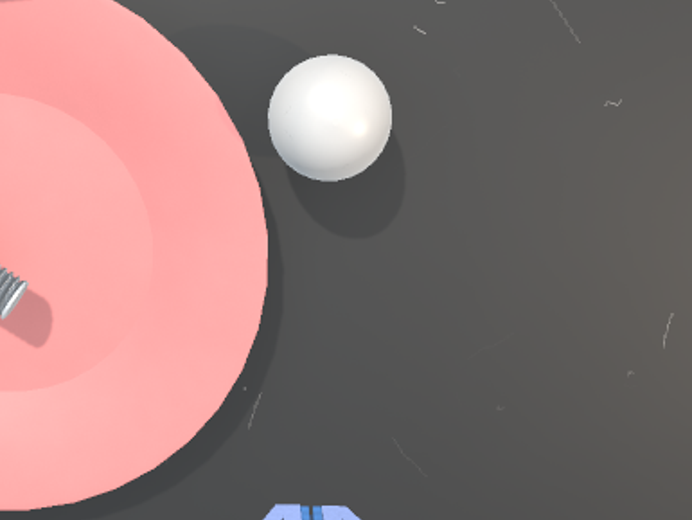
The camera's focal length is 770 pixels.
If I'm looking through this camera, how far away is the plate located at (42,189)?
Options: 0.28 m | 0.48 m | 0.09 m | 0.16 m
0.28 m
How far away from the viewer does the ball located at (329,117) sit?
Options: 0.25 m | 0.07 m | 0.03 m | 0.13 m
0.25 m
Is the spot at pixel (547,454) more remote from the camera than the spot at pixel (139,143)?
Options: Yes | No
Yes
